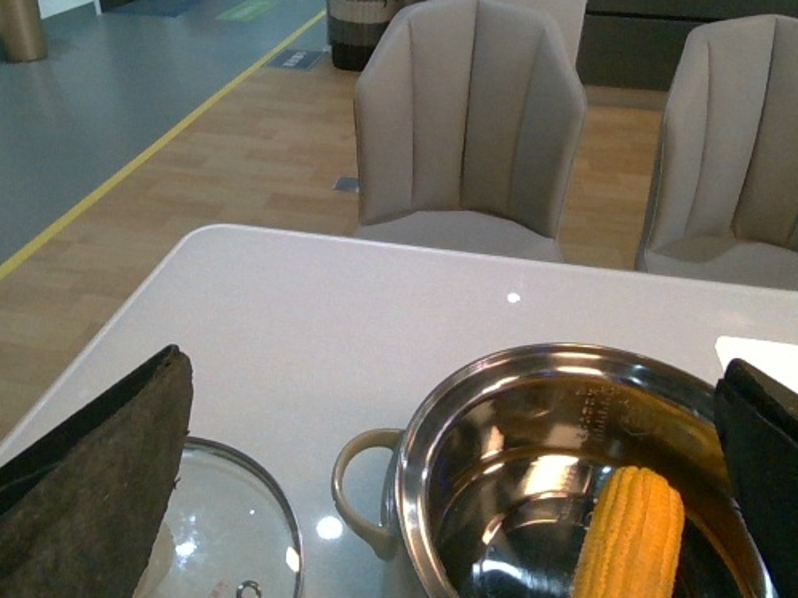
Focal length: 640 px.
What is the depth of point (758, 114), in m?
1.307
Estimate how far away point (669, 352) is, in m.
0.667
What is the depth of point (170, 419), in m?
0.091
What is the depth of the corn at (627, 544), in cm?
31.6
